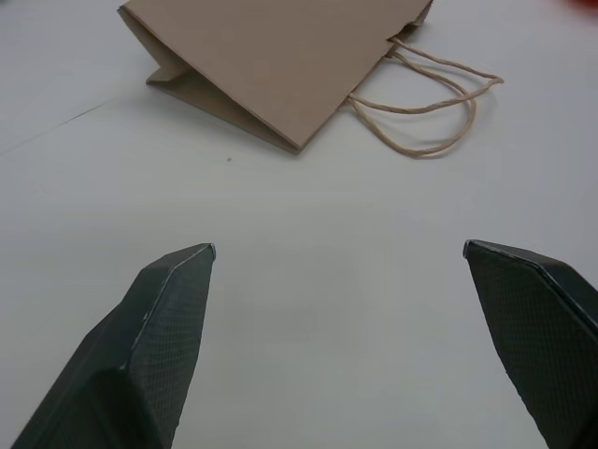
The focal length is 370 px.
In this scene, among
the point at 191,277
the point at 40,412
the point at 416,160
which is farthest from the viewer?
the point at 416,160

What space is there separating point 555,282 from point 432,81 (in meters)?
0.24

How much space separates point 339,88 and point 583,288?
0.20 m

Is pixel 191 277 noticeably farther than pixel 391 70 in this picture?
No

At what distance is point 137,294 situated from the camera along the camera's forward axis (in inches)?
2.63

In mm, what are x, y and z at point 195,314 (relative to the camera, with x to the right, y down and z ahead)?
(-23, 20, 82)

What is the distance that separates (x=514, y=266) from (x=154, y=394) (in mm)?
75

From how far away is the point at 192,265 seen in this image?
8.3cm

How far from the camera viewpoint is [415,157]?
8.79 inches

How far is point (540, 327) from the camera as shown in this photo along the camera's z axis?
70mm

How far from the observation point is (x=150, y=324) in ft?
0.20

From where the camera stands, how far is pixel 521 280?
7.5cm

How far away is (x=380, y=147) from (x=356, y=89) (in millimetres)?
58

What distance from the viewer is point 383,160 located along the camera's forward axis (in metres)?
0.22

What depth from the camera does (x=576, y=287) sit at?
0.215 ft

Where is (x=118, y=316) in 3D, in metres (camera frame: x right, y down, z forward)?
(-0.030, 0.015, 0.062)

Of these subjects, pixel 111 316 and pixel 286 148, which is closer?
pixel 111 316

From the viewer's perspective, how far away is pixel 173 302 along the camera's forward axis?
7.1 centimetres

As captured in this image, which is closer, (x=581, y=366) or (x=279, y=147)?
(x=581, y=366)

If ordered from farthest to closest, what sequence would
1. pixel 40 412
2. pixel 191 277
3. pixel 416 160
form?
pixel 416 160 → pixel 191 277 → pixel 40 412

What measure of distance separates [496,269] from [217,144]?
0.18 meters

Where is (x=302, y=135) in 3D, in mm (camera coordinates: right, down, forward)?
(3, -53, 217)
